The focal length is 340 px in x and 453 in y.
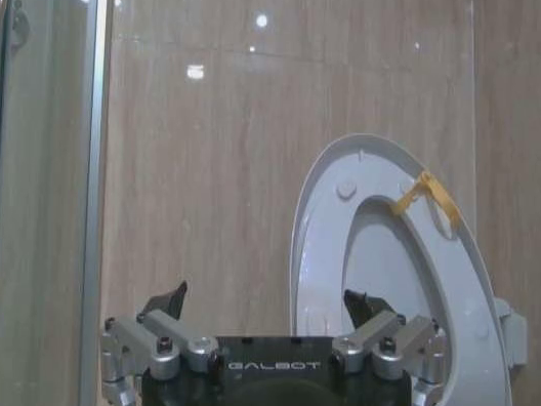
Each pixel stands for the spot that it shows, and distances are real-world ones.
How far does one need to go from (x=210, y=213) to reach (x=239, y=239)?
9.1 centimetres

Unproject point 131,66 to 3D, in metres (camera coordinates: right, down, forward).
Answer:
(-0.371, -0.272, 0.856)

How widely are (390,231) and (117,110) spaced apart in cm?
69.8

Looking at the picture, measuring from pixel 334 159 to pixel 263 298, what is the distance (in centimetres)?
37.2

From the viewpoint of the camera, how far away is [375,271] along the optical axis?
0.664 meters

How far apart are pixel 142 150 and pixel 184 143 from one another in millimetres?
109

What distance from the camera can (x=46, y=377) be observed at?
0.668 meters

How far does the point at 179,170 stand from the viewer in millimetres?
862

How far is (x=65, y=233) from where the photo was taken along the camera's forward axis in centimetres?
73.6

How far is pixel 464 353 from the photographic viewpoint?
1.942ft

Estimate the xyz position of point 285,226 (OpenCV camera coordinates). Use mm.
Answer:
(36, 47, 909)

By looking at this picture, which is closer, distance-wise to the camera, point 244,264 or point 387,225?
point 387,225

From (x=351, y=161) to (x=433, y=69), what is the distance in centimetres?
53.1

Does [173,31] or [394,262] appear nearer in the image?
[394,262]

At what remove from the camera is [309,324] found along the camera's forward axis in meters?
0.552

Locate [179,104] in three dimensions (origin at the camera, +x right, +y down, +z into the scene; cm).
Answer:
(-24.5, -19.7, 87.0)

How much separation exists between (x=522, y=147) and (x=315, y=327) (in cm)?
73.9

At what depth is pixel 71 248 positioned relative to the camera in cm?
75.7

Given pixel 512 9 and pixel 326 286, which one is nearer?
pixel 326 286

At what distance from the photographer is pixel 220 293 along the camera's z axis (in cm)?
86.8

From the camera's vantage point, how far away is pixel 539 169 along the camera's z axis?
863 millimetres
